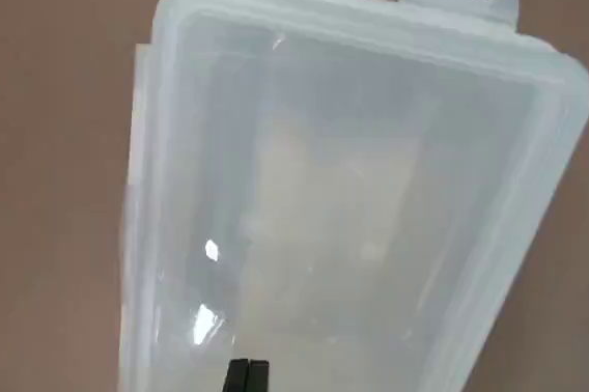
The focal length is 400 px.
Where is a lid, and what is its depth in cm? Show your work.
Pixel: (344, 193)
Edges: (126, 196), (537, 226)
Size in pixels = √((537 − 126)² + (226 − 196)²) = 412 px
Physical size ≈ 27.8 cm
Depth = focal length × physical size / size in pixels = 400 × 27.8 / 412 = 27.0 cm
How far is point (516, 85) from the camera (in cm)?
24.0
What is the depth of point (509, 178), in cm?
26.4
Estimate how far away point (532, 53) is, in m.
0.140
